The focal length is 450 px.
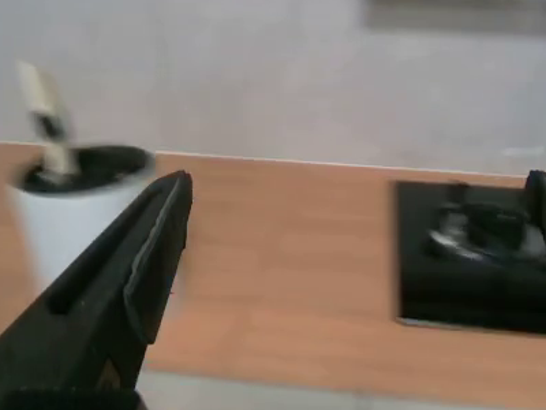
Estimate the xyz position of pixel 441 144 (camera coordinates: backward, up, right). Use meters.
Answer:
(-0.931, 0.132, 0.368)

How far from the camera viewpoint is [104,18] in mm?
960

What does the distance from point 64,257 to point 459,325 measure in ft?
1.507

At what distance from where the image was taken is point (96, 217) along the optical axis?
18.71 inches

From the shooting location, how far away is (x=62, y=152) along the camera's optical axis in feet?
1.613

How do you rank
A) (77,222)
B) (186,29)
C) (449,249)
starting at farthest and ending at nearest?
(186,29) → (449,249) → (77,222)

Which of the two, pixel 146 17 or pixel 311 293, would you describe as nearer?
pixel 311 293

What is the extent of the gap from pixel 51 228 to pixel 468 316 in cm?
49.3

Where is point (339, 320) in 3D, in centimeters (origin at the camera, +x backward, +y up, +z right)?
(-55.9, -14.6, 8.5)

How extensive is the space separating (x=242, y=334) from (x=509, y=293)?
36.8 centimetres

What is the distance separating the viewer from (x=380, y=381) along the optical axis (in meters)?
0.480

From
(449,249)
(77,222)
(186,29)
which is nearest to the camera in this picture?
(77,222)

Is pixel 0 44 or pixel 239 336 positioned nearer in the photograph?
pixel 239 336

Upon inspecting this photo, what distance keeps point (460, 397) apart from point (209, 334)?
0.296 metres

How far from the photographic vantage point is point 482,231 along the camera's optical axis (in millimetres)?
695

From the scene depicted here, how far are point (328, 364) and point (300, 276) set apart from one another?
15.8 centimetres

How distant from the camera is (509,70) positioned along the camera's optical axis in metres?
0.828

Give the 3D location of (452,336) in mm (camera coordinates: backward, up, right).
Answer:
(-526, -162, 221)

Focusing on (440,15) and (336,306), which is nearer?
(336,306)

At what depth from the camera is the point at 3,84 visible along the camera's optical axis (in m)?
1.095

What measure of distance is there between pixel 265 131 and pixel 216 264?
16.72 inches

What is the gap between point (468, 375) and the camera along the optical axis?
1.568 ft

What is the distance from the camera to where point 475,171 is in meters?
0.942
